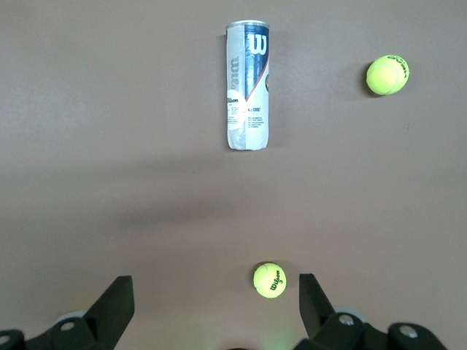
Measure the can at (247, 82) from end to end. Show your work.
Physical span ~ 20.7 cm
Endpoints: (247, 20), (247, 149)
Span in the image = 149 - 20 = 129 px
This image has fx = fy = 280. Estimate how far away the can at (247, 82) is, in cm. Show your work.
Depth = focal length * physical span / span in the image = 280 * 20.7 / 129 = 44.9 cm
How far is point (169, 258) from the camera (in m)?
0.617
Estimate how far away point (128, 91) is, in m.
0.540
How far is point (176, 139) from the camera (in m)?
0.560
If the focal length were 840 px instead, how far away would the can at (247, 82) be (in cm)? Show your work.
Depth = focal length * physical span / span in the image = 840 * 20.7 / 129 = 134.8 cm
